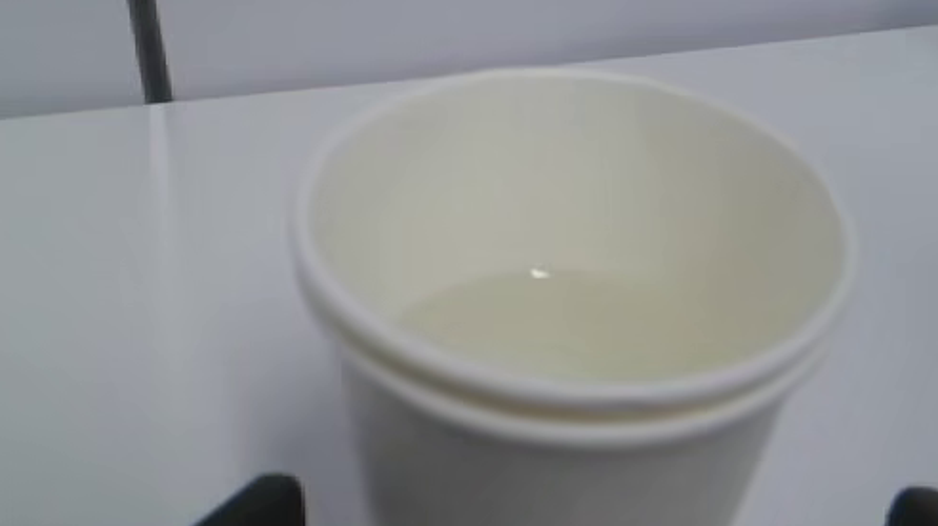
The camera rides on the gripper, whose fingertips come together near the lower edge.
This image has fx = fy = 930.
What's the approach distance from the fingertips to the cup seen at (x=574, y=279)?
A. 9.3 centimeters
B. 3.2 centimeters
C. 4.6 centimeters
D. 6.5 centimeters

C

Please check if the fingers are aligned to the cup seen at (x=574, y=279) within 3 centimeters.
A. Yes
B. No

A

